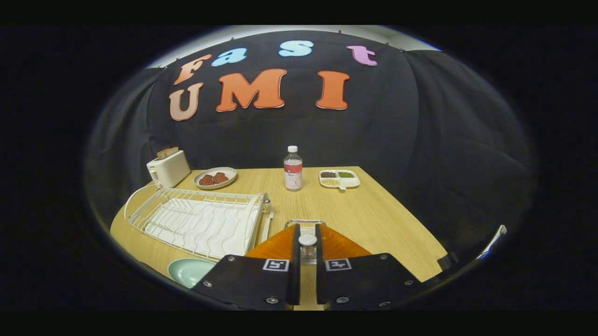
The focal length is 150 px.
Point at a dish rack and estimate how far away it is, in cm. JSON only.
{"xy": [198, 219], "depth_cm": 33.5}
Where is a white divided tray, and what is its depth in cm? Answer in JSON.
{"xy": [339, 178], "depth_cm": 58.3}
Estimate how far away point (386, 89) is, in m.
0.573
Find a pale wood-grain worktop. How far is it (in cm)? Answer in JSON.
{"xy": [373, 214], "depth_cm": 39.4}
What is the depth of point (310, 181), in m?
0.592
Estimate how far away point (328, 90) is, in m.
0.585
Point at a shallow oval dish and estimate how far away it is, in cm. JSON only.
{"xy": [215, 178], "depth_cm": 56.5}
